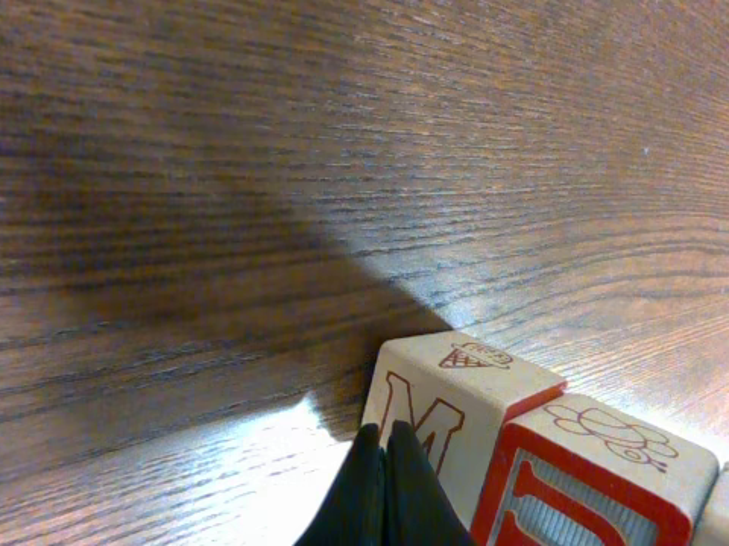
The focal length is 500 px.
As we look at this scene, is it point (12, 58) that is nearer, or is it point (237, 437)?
point (12, 58)

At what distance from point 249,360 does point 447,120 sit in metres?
0.063

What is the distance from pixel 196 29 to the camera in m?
0.072

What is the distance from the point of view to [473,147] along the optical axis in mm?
111

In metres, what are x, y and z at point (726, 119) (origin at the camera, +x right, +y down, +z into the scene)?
(0.146, -0.062, 0.190)

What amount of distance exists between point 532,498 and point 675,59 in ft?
0.480

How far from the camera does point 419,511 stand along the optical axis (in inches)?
2.41

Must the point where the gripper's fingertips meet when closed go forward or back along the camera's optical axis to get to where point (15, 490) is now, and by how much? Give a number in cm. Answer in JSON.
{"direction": "back", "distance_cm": 2.0}

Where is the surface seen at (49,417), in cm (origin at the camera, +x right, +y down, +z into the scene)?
(-4.7, 2.2, 7.5)

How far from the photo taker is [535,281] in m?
0.140

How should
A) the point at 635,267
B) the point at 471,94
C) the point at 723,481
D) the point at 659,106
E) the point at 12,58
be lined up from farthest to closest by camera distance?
the point at 635,267
the point at 659,106
the point at 471,94
the point at 723,481
the point at 12,58

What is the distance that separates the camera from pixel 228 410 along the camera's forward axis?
93 mm

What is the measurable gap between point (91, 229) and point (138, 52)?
0.025 m

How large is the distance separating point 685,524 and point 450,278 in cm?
6.6

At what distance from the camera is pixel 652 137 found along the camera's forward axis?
0.519 ft

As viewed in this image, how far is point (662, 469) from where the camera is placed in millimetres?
81

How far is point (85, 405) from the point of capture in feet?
0.254

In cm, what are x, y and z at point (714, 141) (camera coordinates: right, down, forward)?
(14.0, -5.3, 18.9)

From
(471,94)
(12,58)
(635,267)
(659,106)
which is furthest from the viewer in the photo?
(635,267)

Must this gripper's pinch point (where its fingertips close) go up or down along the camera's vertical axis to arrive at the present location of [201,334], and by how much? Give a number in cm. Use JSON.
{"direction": "up", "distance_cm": 2.4}

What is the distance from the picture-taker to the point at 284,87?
0.268 feet

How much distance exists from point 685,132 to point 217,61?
0.170 m

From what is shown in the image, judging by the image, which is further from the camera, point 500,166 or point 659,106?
point 659,106

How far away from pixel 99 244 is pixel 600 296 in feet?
0.505

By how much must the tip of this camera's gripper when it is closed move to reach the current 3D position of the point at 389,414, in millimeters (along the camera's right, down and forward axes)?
(1, -4, 9)

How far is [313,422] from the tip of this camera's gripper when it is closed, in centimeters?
1.8

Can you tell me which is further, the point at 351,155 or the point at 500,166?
the point at 500,166
